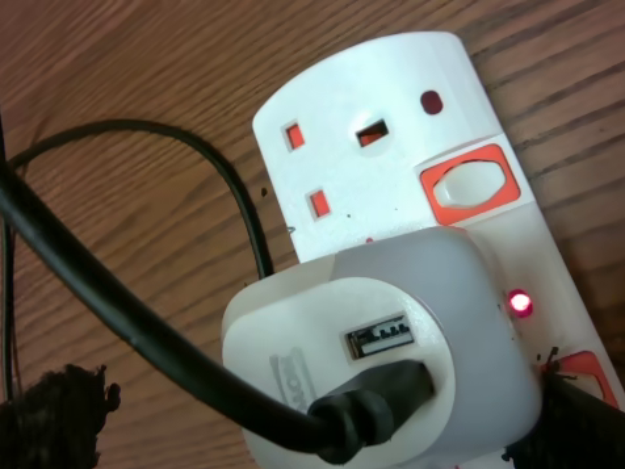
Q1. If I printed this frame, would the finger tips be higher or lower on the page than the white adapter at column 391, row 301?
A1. lower

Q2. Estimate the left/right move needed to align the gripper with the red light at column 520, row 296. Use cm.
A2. 5 to the right

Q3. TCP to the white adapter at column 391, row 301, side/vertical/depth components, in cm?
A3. 1 to the right, 3 up, 0 back

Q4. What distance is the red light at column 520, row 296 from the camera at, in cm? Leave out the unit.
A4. 10

